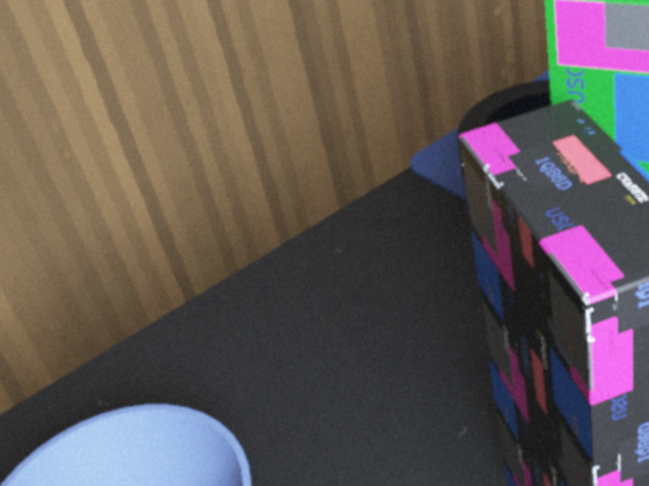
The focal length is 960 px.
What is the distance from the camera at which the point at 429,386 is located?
1.464ft

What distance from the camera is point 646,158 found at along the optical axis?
12.01 inches

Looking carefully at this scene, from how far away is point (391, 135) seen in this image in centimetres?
101.1

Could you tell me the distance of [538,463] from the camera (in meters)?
0.33

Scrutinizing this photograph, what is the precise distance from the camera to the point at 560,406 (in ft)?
0.91

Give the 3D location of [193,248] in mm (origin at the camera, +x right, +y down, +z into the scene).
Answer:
(-122, 5, 925)

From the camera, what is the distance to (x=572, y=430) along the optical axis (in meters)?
0.27

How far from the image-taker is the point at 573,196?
0.834 feet

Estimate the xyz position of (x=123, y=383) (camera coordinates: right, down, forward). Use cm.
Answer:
(-9.9, 7.0, 49.1)

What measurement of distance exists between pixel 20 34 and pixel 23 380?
311mm

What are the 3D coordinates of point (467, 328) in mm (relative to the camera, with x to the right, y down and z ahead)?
(70, 42, 469)

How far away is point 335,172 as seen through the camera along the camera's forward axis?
3.238 ft

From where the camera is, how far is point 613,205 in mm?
248
